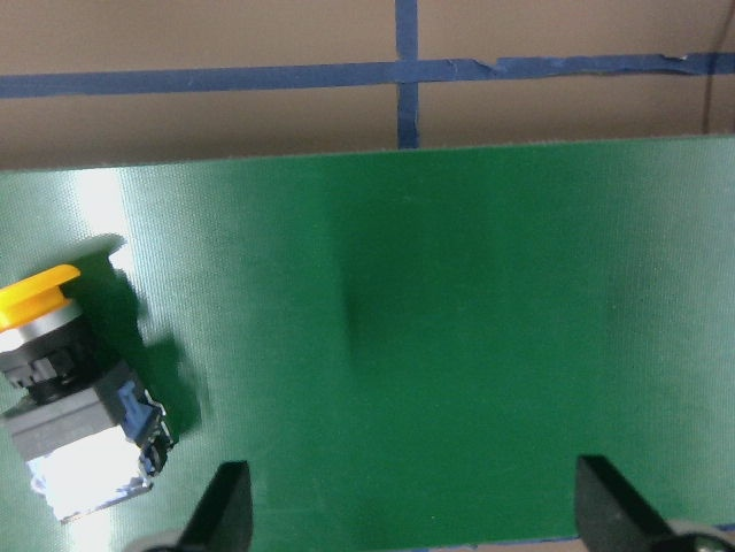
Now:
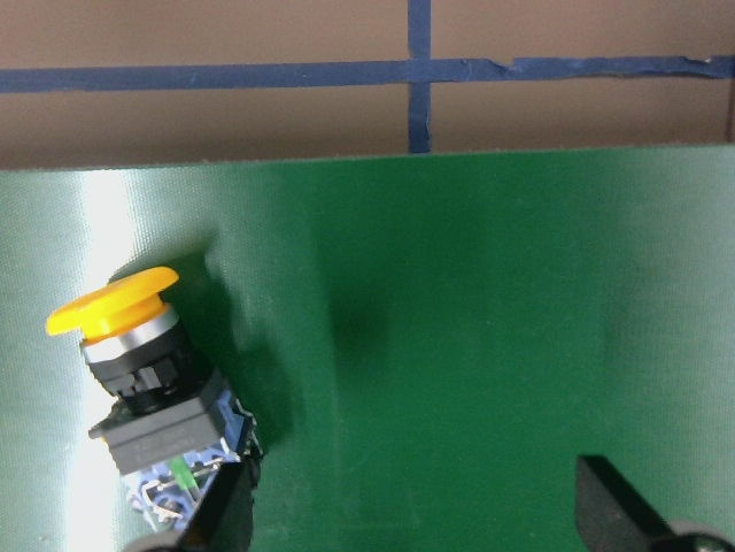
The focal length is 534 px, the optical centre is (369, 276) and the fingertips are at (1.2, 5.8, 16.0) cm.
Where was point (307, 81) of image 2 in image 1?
[299, 82]
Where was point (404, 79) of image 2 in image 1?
[393, 80]
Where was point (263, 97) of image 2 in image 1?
[257, 98]
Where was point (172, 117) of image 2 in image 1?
[170, 119]
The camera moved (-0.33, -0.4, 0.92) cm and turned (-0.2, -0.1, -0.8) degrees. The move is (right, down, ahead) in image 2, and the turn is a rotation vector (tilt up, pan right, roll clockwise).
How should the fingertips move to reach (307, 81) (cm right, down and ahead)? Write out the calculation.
In image 1: (299, 82)
Lens distortion: small
Corrected for the turn = (299, 82) rotated by (0.2, 0.1, 0.8) degrees = (303, 79)
Parallax in x = 303 − 307 = -4 px, too small to triangulate
Estimated depth ≈ 23.8 cm
Right of the camera = (x − centre x) × depth / focal length = (307 − 369) × 23.8 / 534 = -2.8 cm
Down from the camera = (y − centre y) × depth / focal length = (81 − 276) × 23.8 / 534 = -8.7 cm
Offset = (right, down, depth) − fingertips = (-2.8, -8.7, 23.8) − (1.2, 5.8, 16.0) = (-4.0, -14.5, 7.8) cm
Is that point where the fingertips would close? no
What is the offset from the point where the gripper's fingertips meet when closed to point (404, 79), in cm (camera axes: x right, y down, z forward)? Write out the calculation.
In image 1: (393, 80)
Lens distortion: small
Corrected for the turn = (393, 80) rotated by (0.2, 0.1, 0.8) degrees = (397, 78)
Parallax in x = 397 − 404 = -7 px, too small to triangulate
Estimated depth ≈ 23.9 cm
Right of the camera = (x − centre x) × depth / focal length = (404 − 369) × 23.9 / 534 = 1.6 cm
Down from the camera = (y − centre y) × depth / focal length = (79 − 276) × 23.9 / 534 = -8.8 cm
Offset = (right, down, depth) − fingertips = (1.6, -8.8, 23.9) − (1.2, 5.8, 16.0) = (0.4, -14.6, 7.9) cm
Is that point where the fingertips would close? no
